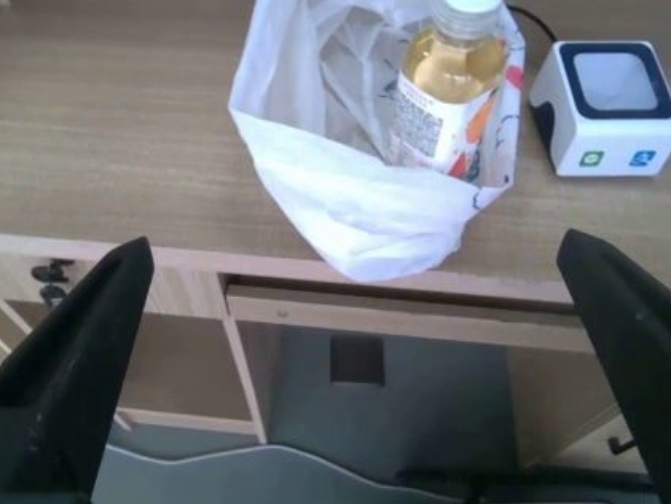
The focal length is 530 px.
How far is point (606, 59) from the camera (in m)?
0.471
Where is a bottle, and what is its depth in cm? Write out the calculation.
Pixel: (455, 59)
Endpoints: (403, 63), (496, 85)
Size in the image = sqrt((496 - 403)^2 + (85 - 63)^2) = 96 px
Actual size ≈ 6.3 cm
Depth = focal length * actual size / size in the image = 530 * 6.3 / 96 = 34.8 cm
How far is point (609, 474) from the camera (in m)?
0.972
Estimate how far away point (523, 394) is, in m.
1.041
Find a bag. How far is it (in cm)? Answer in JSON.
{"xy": [380, 214], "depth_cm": 37.8}
